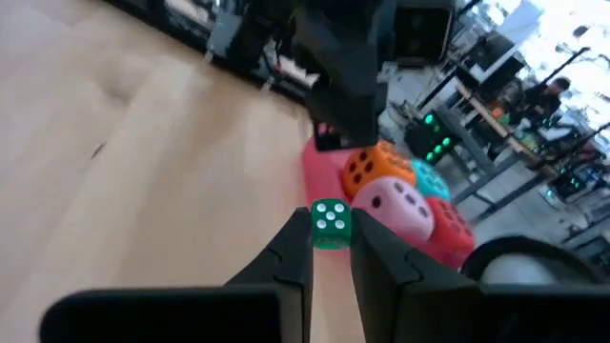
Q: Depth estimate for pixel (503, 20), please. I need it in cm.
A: About 416.1 centimeters.
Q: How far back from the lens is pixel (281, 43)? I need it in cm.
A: Somewhere near 57.9 centimeters.
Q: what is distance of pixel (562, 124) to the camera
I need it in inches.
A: 121.5 inches from the camera.
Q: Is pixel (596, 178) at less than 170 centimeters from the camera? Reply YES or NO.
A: NO
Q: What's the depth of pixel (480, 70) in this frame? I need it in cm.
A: 363.1 centimeters from the camera.
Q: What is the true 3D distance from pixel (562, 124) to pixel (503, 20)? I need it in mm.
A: roughly 1899 millimeters
